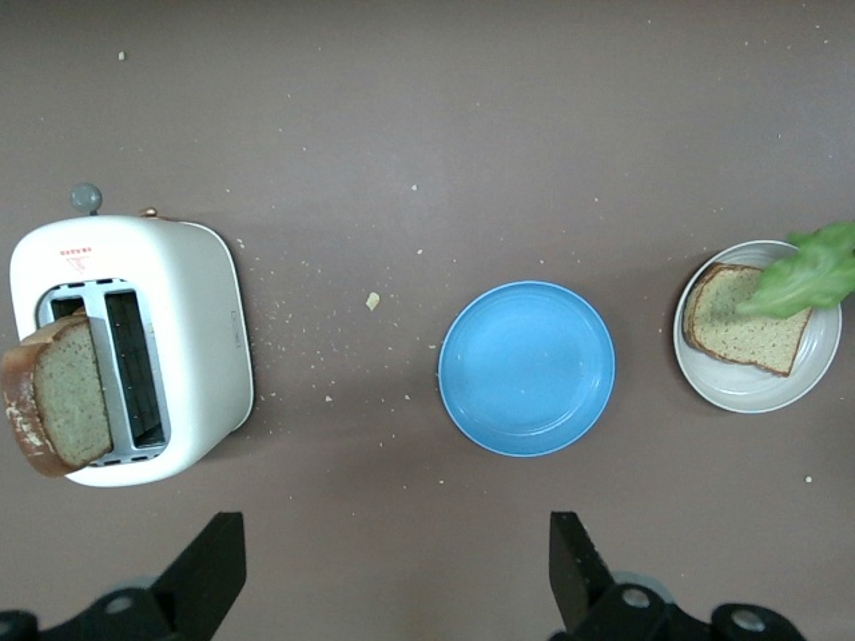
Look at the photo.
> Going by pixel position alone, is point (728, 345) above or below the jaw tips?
above
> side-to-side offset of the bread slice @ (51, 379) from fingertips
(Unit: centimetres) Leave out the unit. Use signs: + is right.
-25.6
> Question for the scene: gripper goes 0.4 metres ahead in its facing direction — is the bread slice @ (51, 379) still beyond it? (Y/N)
N
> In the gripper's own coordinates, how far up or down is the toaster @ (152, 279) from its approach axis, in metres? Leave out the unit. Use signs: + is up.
0.078
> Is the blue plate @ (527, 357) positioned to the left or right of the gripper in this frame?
right
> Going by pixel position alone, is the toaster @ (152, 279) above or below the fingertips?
above
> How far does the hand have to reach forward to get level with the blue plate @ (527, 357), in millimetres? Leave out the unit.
431
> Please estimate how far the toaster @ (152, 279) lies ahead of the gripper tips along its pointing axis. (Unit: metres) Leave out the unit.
0.252
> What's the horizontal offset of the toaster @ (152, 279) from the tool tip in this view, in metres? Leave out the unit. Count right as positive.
-0.212
